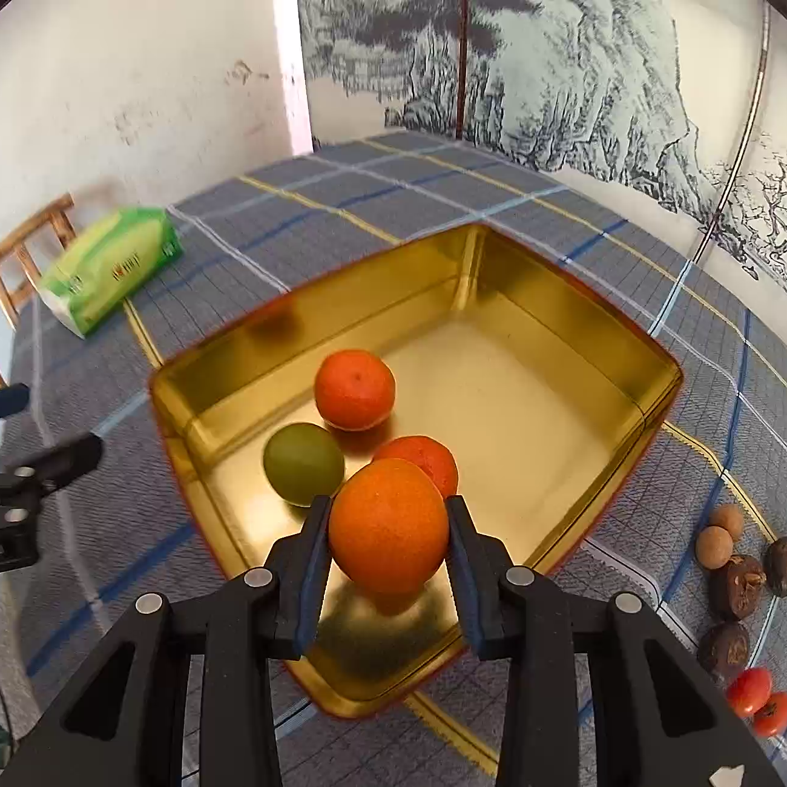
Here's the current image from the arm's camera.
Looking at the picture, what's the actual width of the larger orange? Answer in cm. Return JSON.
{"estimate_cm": 3.8}
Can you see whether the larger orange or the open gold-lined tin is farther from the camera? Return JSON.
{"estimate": "open gold-lined tin"}
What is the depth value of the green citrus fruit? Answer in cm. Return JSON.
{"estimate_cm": 15.2}
